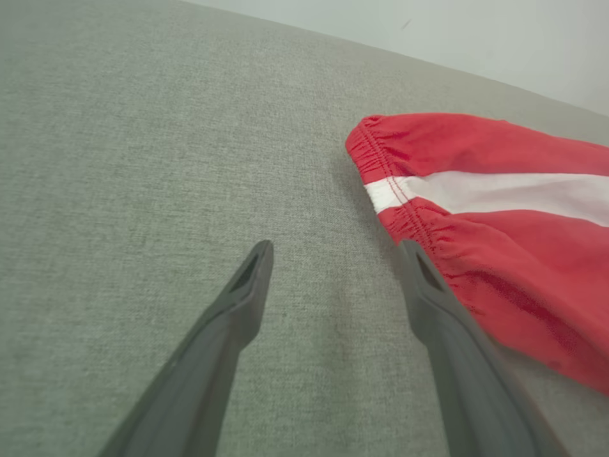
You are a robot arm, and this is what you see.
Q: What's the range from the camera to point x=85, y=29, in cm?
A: 24.3 cm.
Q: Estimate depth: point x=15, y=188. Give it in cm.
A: Roughly 14.8 cm from the viewpoint.
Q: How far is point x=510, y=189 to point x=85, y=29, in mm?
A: Just about 320 mm.
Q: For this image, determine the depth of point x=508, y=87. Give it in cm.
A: It's about 38.3 cm away.
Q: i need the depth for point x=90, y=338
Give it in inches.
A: Estimated at 4.7 in.
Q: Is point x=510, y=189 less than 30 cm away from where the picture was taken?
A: yes
